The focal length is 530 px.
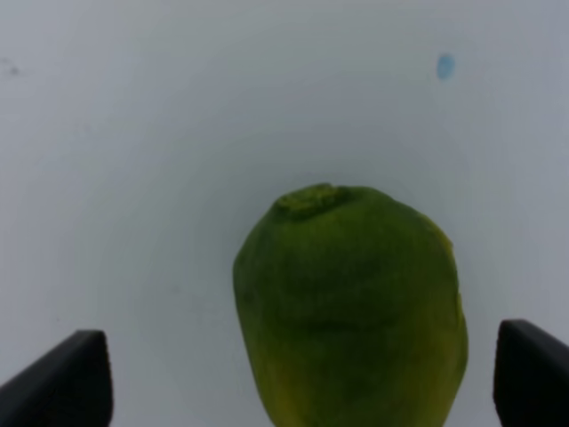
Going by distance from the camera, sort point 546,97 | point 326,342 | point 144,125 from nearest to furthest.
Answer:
point 326,342 < point 144,125 < point 546,97

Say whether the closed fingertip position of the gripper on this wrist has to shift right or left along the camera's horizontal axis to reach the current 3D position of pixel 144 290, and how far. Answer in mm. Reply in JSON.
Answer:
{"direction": "left", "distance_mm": 52}

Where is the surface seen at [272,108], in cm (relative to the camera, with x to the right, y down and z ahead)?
(-0.4, -3.7, 18.2)

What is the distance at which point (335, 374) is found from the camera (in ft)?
0.455

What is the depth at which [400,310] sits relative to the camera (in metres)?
0.141

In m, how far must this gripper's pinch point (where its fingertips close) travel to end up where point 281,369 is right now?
0.027

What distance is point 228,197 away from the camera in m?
0.184

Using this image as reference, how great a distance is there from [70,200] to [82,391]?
0.269 ft

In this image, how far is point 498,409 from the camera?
119 millimetres

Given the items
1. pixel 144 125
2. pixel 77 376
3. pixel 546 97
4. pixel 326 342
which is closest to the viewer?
pixel 77 376

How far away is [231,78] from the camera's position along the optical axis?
0.578 ft

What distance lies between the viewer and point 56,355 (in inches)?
4.07

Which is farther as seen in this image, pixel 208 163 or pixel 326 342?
pixel 208 163

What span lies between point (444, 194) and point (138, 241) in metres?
0.114

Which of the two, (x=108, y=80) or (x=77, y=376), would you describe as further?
(x=108, y=80)

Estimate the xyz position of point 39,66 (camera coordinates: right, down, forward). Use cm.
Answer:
(-7.3, -4.5, 16.1)

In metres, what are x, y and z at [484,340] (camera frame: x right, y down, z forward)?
(0.083, 0.051, 0.224)

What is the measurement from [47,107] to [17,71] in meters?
0.013

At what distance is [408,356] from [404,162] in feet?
0.267

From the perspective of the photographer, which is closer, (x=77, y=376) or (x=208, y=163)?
(x=77, y=376)

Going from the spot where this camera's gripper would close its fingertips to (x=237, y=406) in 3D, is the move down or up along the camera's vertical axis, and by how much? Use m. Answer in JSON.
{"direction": "down", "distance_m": 0.040}

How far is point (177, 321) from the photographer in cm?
18.9

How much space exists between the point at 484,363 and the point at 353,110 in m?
0.121

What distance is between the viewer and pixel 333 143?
7.48 inches

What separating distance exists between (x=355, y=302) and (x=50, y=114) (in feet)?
0.353

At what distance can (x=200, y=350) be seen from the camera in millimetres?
194

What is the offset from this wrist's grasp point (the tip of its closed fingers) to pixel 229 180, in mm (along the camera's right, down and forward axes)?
(-23, -44, 63)
